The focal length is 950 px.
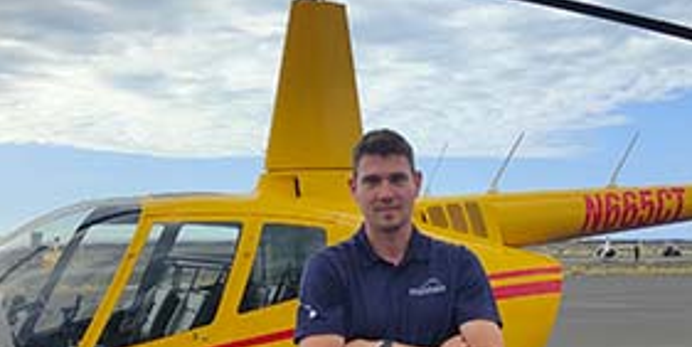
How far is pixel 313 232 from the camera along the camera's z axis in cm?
592

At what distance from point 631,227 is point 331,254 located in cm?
603

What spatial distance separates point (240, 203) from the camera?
232 inches

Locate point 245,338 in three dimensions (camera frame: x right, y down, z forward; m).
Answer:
(-0.60, 0.98, 5.60)

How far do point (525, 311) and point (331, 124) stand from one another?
1848 mm

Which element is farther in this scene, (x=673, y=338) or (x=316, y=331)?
(x=673, y=338)

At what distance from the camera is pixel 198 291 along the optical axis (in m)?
5.64

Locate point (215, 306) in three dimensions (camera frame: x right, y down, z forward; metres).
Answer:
(-0.77, 0.79, 5.61)

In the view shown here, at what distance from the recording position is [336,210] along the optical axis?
6.12 m

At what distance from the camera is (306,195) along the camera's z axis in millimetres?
6193

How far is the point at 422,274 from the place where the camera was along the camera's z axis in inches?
109

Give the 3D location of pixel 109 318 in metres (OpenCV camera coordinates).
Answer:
(-1.35, 0.83, 5.44)

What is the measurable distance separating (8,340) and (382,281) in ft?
11.1

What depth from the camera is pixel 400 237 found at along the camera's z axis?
272 cm

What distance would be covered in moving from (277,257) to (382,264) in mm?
3074

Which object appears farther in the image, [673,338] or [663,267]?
[663,267]

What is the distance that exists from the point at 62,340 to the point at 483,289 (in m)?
3.35

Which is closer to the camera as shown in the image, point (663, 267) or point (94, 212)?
point (94, 212)

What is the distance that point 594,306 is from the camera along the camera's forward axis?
69.4 feet

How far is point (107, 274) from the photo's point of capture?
5.54 meters

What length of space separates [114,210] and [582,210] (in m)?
3.88

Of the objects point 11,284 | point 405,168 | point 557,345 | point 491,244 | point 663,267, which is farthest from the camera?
point 663,267

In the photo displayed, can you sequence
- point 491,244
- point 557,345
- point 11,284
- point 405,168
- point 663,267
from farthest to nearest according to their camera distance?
point 663,267 → point 557,345 → point 491,244 → point 11,284 → point 405,168
